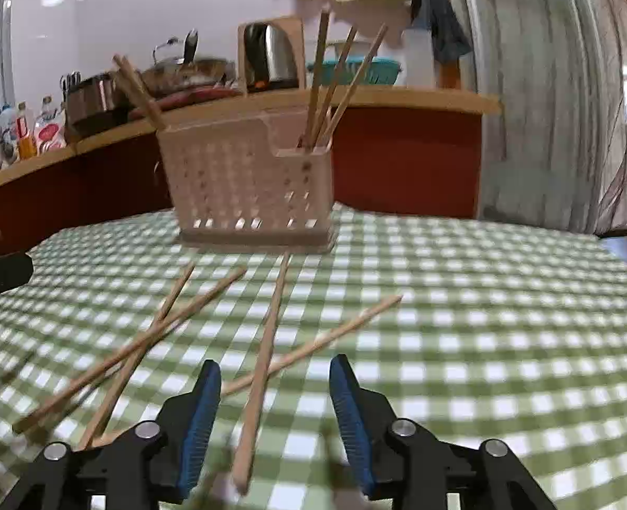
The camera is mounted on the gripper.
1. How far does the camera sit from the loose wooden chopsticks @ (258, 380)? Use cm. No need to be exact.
17 centimetres
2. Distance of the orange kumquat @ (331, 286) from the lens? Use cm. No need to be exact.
I can't see the orange kumquat here.
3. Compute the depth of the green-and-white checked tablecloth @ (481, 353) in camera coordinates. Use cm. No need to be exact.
19 centimetres
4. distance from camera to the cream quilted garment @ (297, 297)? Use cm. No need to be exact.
This image doesn't seem to have a cream quilted garment in it.
